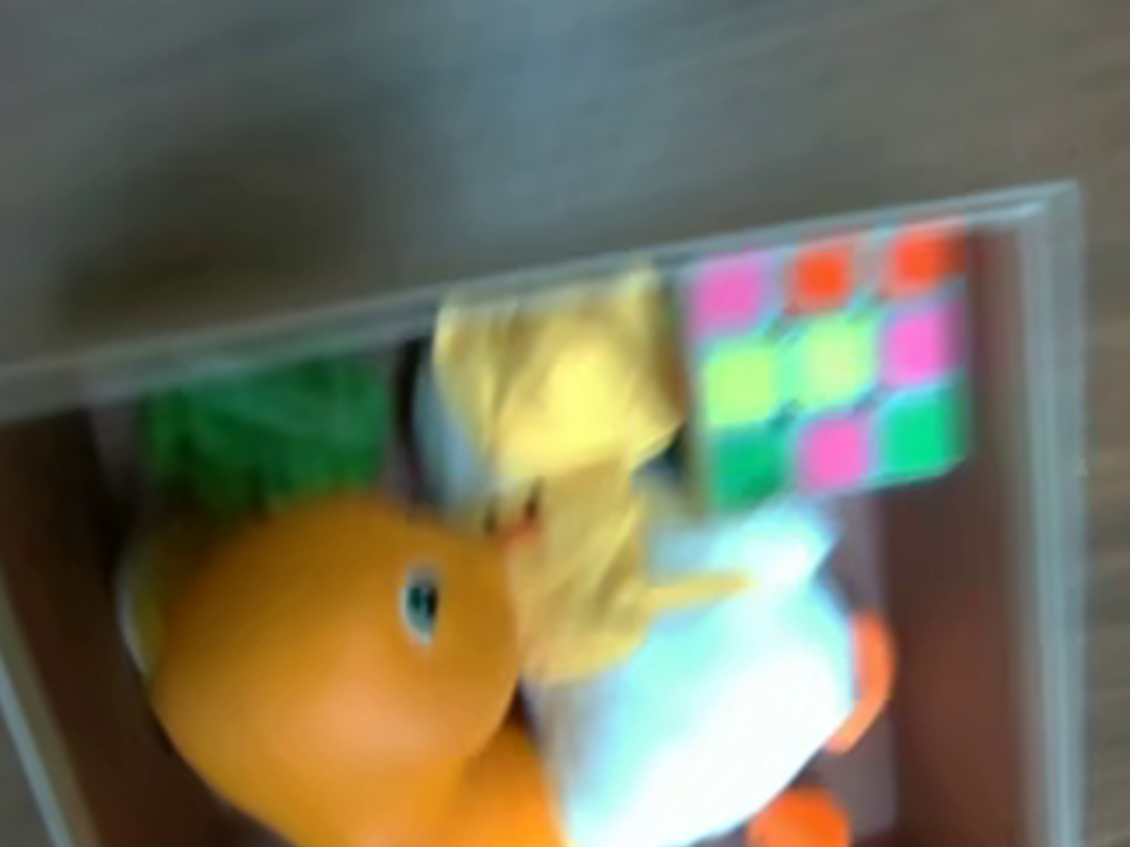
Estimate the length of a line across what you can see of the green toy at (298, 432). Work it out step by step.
Physical span ≈ 4.8 cm
Edges: (143, 460), (388, 416)
Apparent span = √((388 − 143)² + (460 − 416)²) = 249 px
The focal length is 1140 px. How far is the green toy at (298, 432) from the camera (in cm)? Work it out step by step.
Depth = focal length × physical span ÷ apparent span = 1140 × 4.8 ÷ 249 = 22.0 cm
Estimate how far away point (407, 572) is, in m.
0.201
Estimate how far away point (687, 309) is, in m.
0.221
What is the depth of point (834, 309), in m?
0.226
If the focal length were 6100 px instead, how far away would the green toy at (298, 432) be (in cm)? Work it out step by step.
Depth = focal length × physical span ÷ apparent span = 6100 × 4.8 ÷ 249 = 117.6 cm
